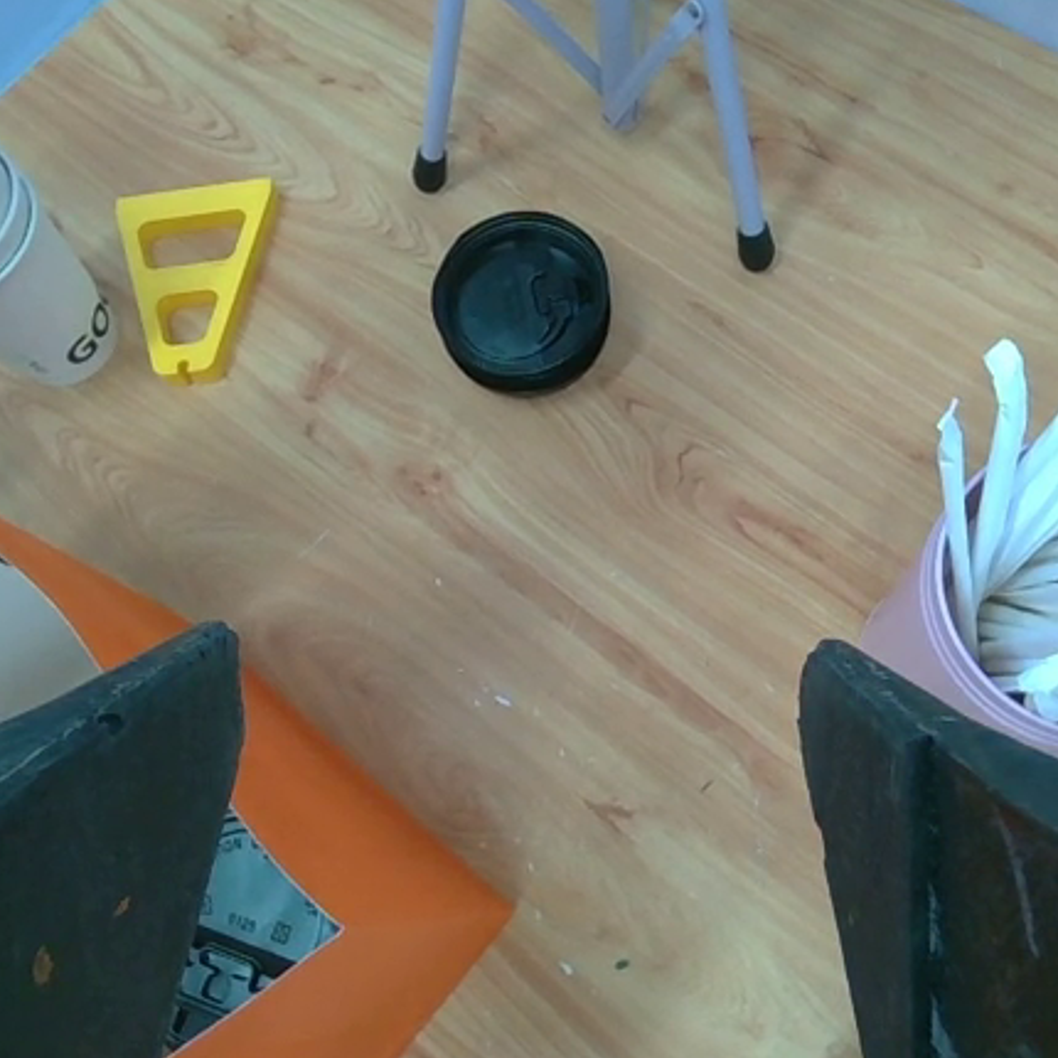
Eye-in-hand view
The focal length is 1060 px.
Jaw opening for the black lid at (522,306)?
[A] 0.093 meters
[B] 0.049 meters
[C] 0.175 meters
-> A
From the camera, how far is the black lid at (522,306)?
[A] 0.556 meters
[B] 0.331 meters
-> A
